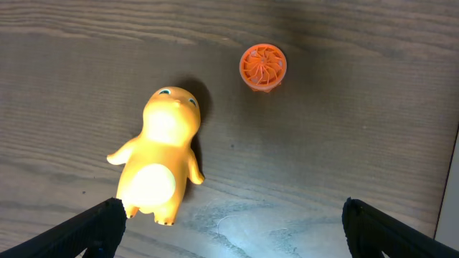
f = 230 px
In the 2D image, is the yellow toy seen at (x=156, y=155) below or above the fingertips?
Above

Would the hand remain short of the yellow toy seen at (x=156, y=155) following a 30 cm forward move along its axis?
No

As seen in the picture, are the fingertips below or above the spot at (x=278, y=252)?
Above

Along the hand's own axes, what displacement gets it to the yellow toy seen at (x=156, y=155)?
Left 0.072 m; down 0.050 m; forward 0.121 m

